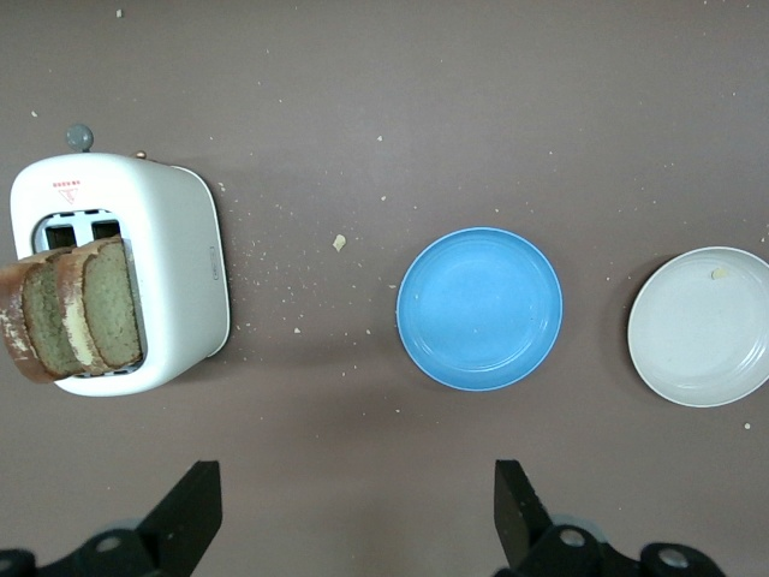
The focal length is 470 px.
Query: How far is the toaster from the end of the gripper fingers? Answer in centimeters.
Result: 38.8 cm
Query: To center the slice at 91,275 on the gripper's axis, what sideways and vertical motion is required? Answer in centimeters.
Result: 22.3 cm left and 5.9 cm up
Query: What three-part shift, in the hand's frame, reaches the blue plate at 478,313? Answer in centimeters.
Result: 12.2 cm right, 0.2 cm up and 41.4 cm forward
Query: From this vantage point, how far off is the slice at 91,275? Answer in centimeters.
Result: 36.3 cm
